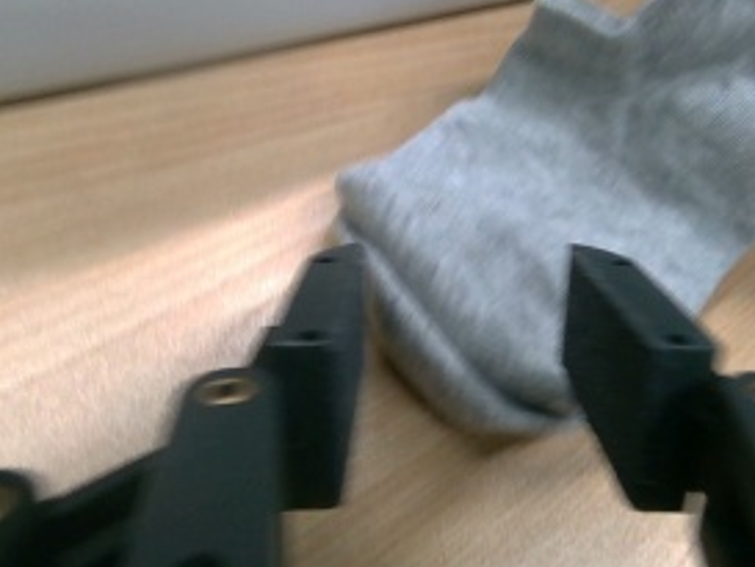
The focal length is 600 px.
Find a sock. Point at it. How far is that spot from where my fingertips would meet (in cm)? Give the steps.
Where the fingertips would meet: pixel (460, 300), depth ~ 11.4 cm
Sock: pixel (637, 164), depth ~ 15.0 cm
Ahead = object depth - fingertip depth = 15.0 - 11.4 = 3.6 cm
Right of the fingertips ~ 4.8 cm
Down from the fingertips ~ -3.2 cm
Distance = sqrt(ahead**2 + right**2 + down**2) = sqrt(3.6**2 + 4.8**2 + (-3.2)**2) = 6.8 cm
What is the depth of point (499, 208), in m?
0.128
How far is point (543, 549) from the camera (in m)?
0.106
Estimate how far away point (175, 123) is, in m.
0.138
